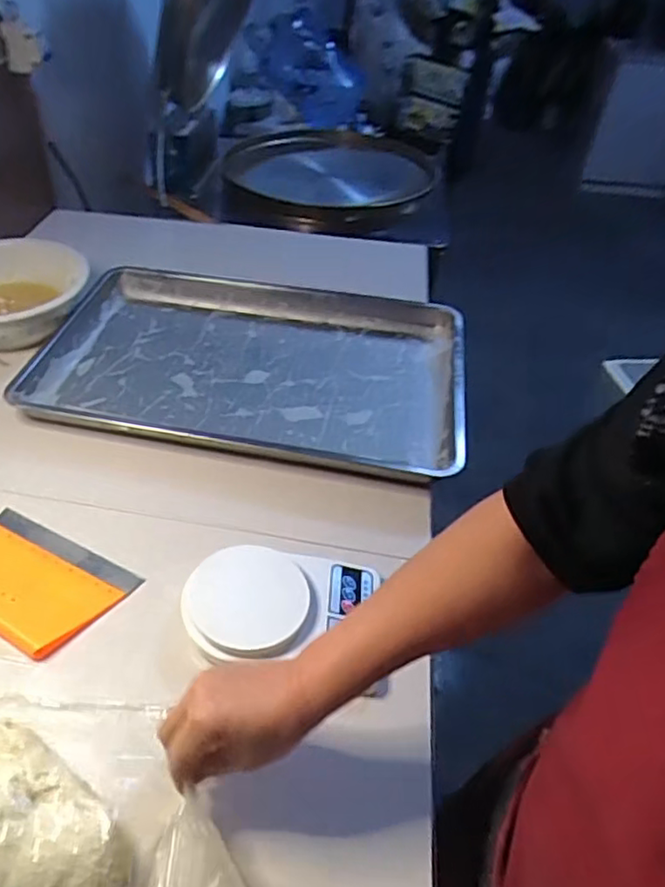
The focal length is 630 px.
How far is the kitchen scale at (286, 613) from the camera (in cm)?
63.0
